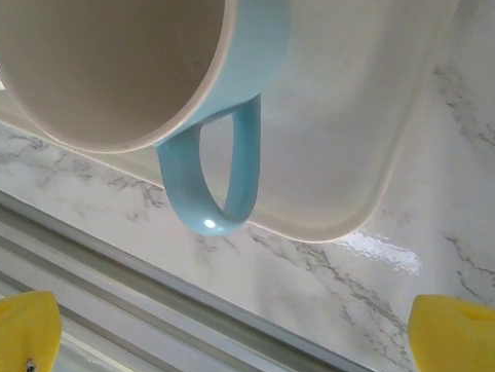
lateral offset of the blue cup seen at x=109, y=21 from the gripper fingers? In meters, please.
0.05 m to the left
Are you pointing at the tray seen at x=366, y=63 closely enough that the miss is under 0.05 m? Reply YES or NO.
NO
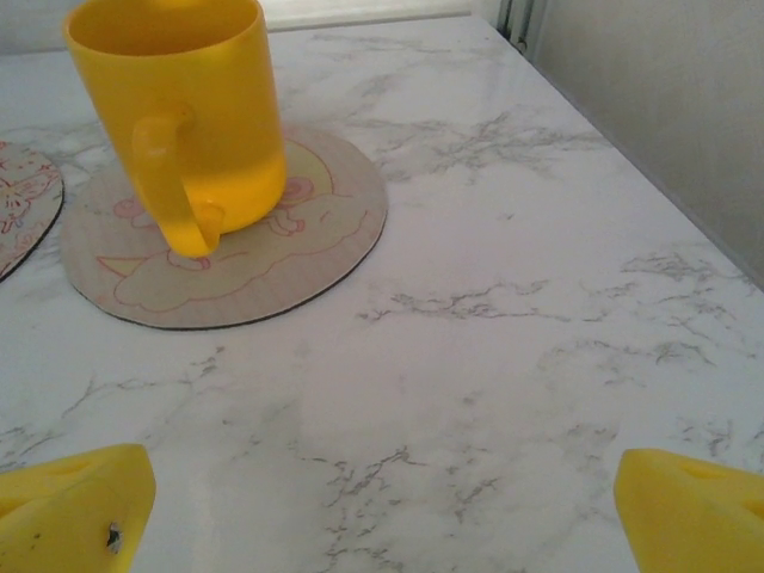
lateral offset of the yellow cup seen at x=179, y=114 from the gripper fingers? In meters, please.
0.08 m to the left
